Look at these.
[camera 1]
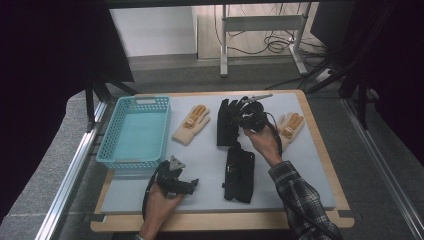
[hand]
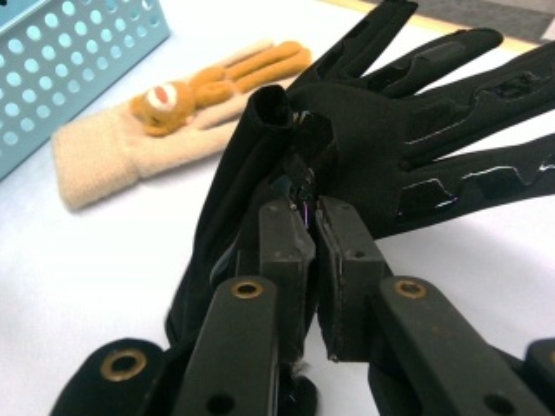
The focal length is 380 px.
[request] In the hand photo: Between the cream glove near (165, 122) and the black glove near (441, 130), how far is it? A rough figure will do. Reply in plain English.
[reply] Approximately 20 cm.
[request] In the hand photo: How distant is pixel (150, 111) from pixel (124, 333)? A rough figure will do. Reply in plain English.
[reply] It comes to 14 cm.
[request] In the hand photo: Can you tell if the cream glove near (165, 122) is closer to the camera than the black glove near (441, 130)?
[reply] no
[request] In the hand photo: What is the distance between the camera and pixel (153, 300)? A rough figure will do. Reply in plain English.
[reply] Somewhere near 21 cm.
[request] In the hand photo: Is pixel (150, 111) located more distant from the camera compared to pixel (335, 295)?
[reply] yes
